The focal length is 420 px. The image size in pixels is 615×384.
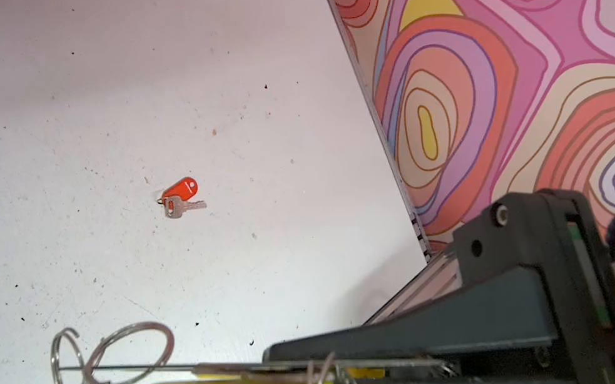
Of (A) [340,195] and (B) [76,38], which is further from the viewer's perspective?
(A) [340,195]

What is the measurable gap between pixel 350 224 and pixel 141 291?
0.333 m

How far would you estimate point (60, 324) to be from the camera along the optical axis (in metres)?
0.395

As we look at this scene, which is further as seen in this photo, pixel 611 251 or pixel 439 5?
pixel 439 5

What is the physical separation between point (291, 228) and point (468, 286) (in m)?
0.472

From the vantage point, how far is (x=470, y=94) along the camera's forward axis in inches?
27.29

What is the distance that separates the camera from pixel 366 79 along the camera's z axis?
2.708 feet

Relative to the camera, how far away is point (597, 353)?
0.117 m

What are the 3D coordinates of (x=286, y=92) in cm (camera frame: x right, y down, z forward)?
(-3.3, -14.2, 63.4)

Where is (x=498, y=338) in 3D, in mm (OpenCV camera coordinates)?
(51, 37, 118)

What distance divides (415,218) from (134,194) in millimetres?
529

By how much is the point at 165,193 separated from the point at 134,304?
11.9cm

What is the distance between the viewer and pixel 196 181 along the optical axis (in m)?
0.513

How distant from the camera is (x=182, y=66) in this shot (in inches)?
20.89

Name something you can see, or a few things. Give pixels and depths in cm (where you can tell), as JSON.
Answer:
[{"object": "keyring", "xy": [139, 366]}, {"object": "red tag", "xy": [184, 192], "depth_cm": 49.8}]

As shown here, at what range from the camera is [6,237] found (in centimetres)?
38.0

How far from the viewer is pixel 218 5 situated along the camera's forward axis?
0.586 meters

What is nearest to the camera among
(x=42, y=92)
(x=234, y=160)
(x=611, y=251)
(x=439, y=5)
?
(x=611, y=251)
